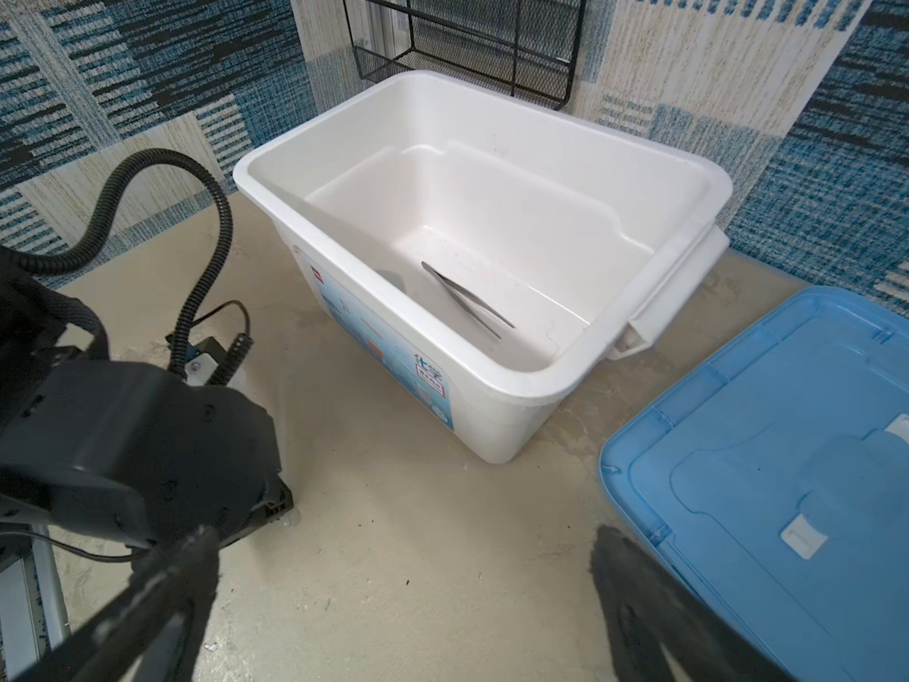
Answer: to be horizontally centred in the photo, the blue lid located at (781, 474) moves left.
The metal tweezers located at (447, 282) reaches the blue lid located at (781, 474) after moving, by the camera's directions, 24.6 centimetres to the right, 16.2 centimetres down and 15.6 centimetres back.
